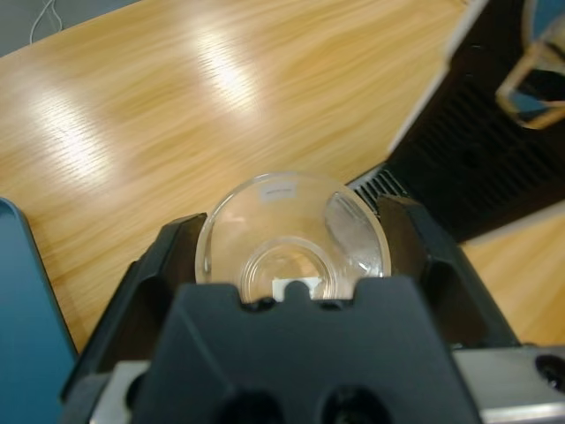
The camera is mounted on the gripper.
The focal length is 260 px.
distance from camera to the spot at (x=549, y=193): 12.3 centimetres.
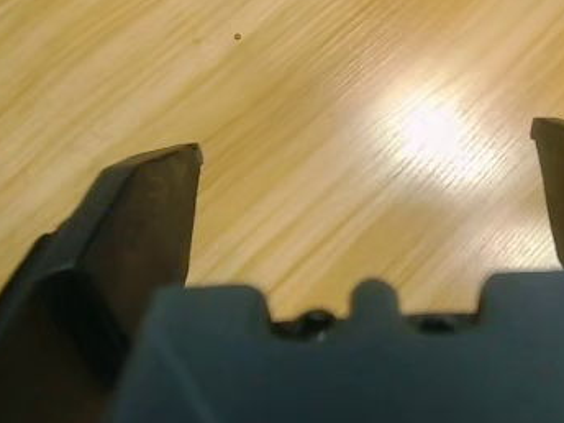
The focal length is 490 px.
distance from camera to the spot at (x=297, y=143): 28.1 centimetres.
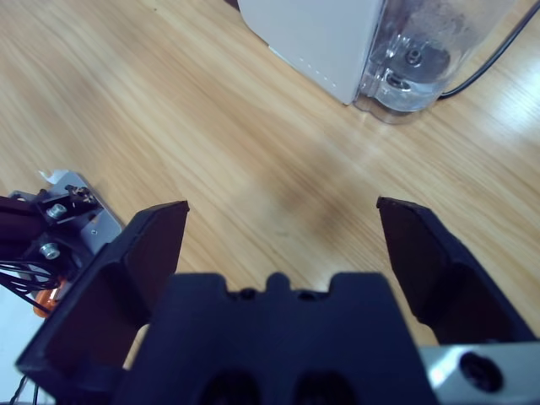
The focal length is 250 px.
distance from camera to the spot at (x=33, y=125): 31.8 centimetres.
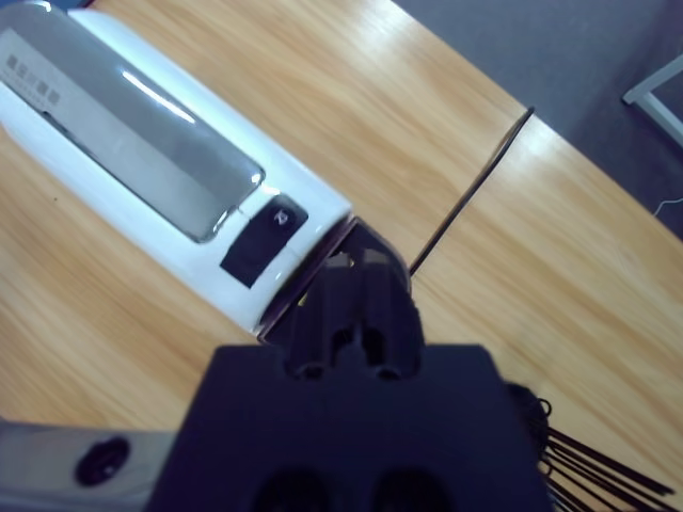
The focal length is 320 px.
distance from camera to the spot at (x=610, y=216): 41.5 centimetres.
